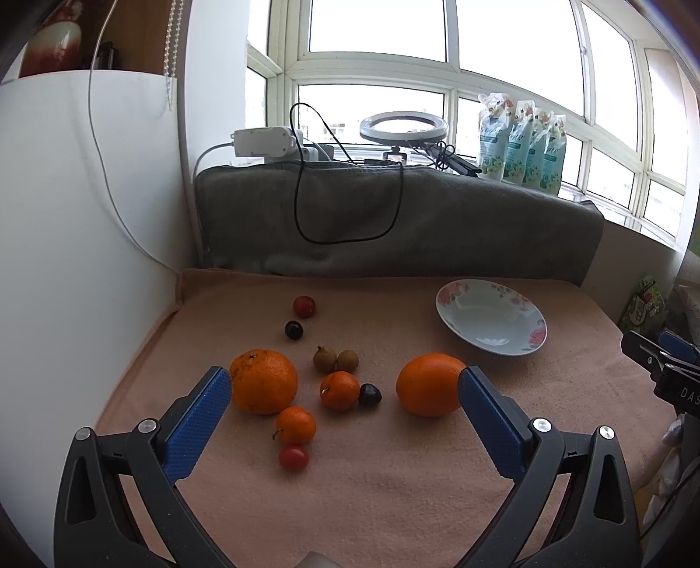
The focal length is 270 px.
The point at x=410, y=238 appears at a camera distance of 400 mm.
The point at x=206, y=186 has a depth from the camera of 379 mm.
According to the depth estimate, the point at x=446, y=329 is 362 mm from the camera.
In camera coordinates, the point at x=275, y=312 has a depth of 391 mm.
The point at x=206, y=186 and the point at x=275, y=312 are 241 mm apart.
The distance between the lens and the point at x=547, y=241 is 412 mm.
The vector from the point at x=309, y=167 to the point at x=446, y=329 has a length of 305 mm.
